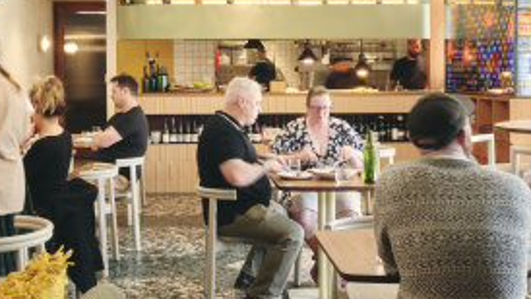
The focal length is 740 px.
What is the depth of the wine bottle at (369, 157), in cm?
433.6
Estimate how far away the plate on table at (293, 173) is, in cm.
459.2
